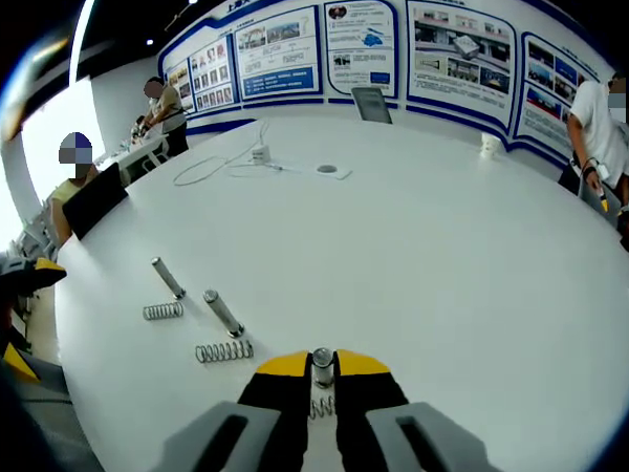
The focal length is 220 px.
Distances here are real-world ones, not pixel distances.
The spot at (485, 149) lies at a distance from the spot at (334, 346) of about 755 mm.
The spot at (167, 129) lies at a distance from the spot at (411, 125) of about 2541 mm.
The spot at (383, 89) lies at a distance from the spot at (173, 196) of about 1969 mm.
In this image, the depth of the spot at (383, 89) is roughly 1622 mm.
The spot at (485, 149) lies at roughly 521 mm from the camera.
